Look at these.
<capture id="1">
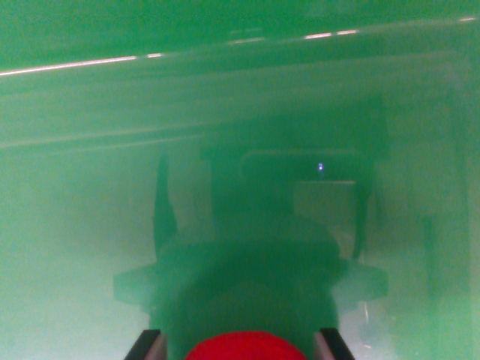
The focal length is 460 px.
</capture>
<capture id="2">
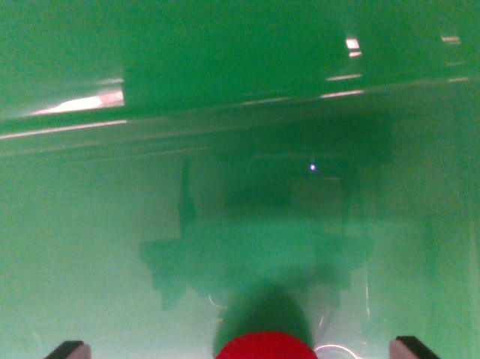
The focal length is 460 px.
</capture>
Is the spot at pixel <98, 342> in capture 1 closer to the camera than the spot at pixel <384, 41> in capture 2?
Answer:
yep
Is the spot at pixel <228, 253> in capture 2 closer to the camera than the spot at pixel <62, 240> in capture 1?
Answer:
nope
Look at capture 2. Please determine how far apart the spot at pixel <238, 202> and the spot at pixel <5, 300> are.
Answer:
roughly 0.131 m
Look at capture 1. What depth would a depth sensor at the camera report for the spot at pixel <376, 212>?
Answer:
roughly 0.185 m
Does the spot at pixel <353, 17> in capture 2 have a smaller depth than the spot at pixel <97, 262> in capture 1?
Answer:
nope
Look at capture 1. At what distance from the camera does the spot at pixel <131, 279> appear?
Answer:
roughly 0.190 m
